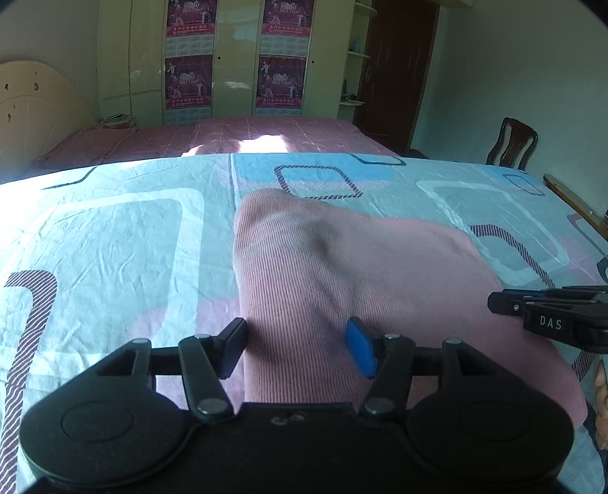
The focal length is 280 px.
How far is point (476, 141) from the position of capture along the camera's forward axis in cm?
221.3

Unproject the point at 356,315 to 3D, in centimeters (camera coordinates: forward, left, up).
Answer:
(16.0, -3.4, -3.4)

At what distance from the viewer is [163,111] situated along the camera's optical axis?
1.93 m

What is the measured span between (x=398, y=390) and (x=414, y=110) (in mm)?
3592

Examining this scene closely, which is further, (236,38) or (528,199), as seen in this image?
(236,38)

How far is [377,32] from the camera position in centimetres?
217.3

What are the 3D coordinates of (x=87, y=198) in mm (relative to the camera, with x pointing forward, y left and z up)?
(308, 293, 83)

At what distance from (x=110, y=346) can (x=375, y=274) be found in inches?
7.88

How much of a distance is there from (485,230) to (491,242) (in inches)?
1.16

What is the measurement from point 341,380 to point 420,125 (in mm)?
3631

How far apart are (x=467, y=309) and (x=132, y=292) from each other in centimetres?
27.0

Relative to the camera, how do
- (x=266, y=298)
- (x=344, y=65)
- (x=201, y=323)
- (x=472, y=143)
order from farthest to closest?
(x=472, y=143), (x=344, y=65), (x=201, y=323), (x=266, y=298)

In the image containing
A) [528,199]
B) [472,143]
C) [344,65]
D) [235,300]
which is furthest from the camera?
[472,143]

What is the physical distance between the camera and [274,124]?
60.64 inches

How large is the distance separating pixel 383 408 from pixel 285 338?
8.6 centimetres

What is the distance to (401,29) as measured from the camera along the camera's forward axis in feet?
7.11

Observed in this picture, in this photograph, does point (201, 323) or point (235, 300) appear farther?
point (235, 300)

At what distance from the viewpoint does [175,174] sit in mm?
369

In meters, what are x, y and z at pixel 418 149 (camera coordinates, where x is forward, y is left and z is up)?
(3.125, -1.499, 1.360)

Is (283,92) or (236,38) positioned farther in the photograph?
(283,92)

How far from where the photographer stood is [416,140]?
309.9 cm

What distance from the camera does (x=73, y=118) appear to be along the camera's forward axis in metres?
1.30

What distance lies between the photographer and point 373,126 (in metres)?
2.89
